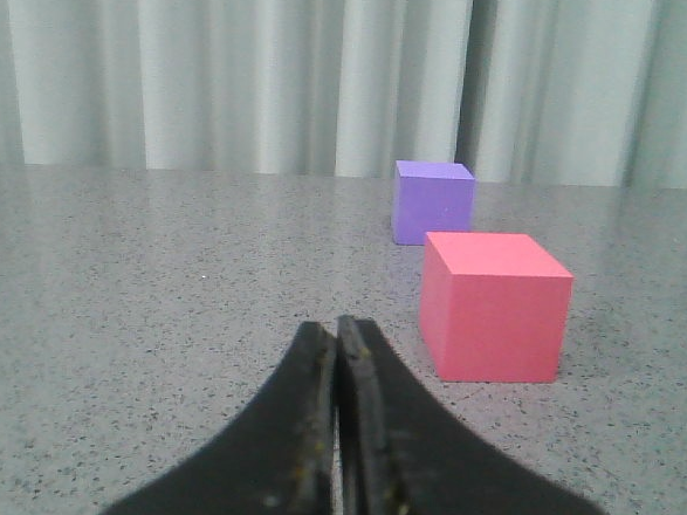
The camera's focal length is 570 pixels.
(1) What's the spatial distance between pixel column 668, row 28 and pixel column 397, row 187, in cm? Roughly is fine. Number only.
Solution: 46
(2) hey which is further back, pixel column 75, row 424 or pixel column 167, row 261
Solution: pixel column 167, row 261
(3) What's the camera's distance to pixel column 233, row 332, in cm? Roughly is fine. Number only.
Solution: 34
